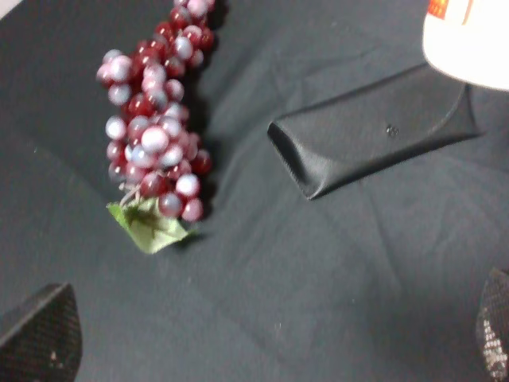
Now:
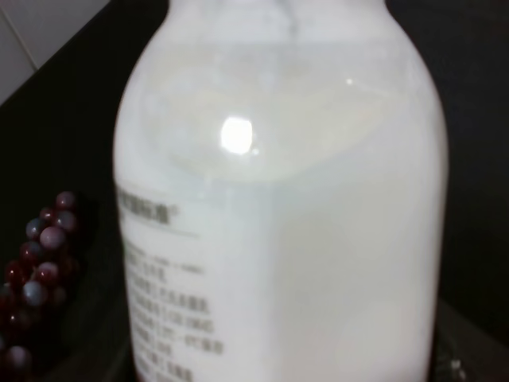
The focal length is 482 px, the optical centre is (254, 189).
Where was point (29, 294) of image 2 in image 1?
[179, 47]
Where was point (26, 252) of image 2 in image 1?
[176, 15]
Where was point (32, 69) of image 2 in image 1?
out of view
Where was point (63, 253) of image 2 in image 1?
[202, 23]
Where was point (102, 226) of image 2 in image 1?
[233, 9]
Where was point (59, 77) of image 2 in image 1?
out of view
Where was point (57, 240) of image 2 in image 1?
[201, 9]
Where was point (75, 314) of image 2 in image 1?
[210, 75]
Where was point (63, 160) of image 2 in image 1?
out of view
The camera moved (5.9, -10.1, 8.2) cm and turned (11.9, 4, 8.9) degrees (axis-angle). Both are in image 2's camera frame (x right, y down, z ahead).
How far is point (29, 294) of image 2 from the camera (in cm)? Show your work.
In image 1: (179, 47)
Lens distortion: small
With the camera's turn undone = (179, 47) rotated by (-11.9, -4, -8.9) degrees = (134, 165)
Disparity in y = 165 - 294 = -129 px
Pixels from centre = 165 - 189 = -24 px
Depth = (focal length * move down - pixels from centre * move ahead) / disparity = (482 * (-10.1) - (-24) * 8.2) / (-129) = (-4868.2 - (-196.8)) / (-129) = -4671.4 / (-129) = 36.2 cm
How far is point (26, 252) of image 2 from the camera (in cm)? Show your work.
In image 1: (176, 15)
Lens distortion: small
With the camera's turn undone = (176, 15) rotated by (-11.9, -4, -8.9) degrees = (128, 136)
Disparity in y = 136 - 252 = -116 px
Pixels from centre = 136 - 189 = -53 px
Depth = (focal length * move down - pixels from centre * move ahead) / disparity = (482 * (-10.1) - (-53) * 8.2) / (-116) = (-4868.2 - (-434.6)) / (-116) = -4433.6 / (-116) = 38.2 cm
